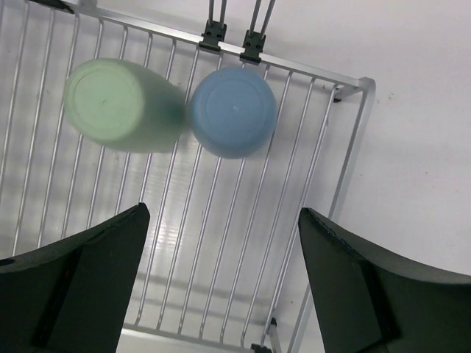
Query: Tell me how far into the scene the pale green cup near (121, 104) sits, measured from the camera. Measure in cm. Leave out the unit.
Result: 18.2
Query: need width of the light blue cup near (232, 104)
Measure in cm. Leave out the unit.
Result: 5.7
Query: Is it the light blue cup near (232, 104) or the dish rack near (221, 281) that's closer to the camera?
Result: light blue cup
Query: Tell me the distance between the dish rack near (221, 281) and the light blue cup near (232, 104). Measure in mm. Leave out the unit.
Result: 250
